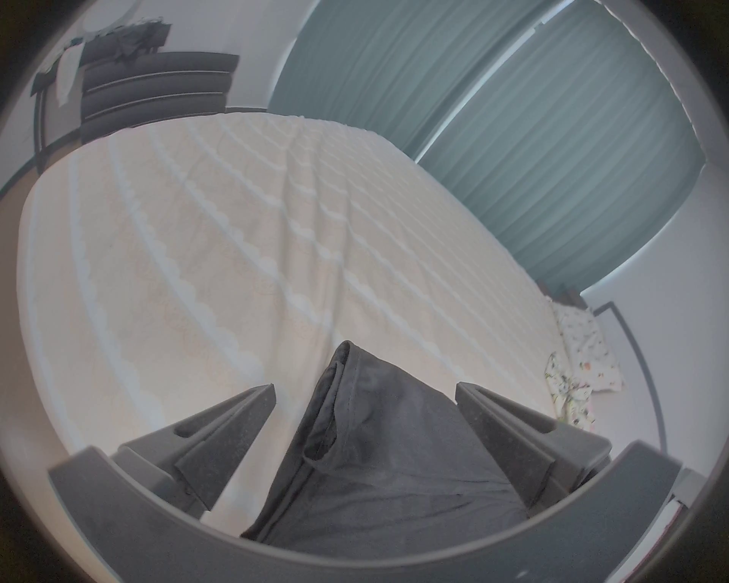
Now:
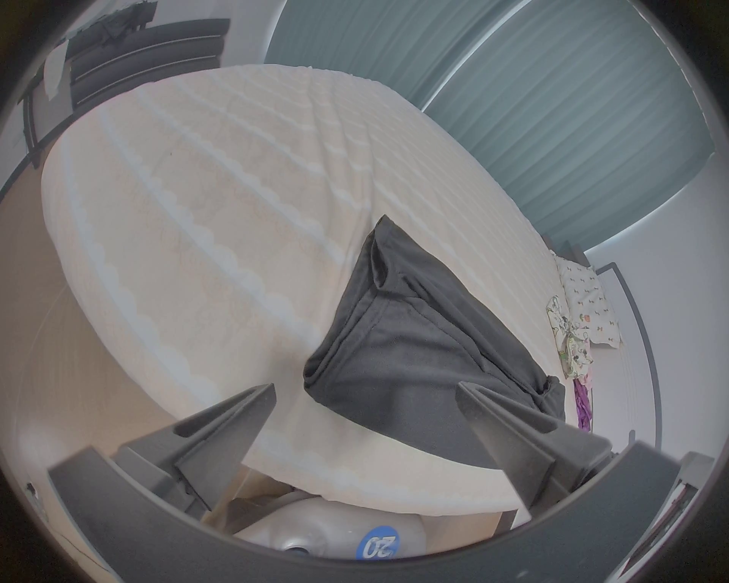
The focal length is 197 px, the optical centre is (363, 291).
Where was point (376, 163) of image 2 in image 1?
[353, 241]
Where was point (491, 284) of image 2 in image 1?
[484, 376]
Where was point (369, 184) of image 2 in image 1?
[338, 279]
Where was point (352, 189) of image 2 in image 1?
[315, 290]
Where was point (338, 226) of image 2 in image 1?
[287, 352]
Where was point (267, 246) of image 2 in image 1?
[197, 391]
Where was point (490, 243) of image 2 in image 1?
[485, 318]
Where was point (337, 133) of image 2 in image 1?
[310, 203]
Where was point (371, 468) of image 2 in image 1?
out of view
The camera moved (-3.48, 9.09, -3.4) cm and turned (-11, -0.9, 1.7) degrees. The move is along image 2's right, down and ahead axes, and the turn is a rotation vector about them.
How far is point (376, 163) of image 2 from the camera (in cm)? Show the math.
Match in image 1: (353, 241)
Lens distortion: too large to triangulate
Depth: about 29.4 cm
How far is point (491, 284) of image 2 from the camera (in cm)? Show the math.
Match in image 1: (484, 376)
Lens distortion: too large to triangulate
Depth: about 32.9 cm
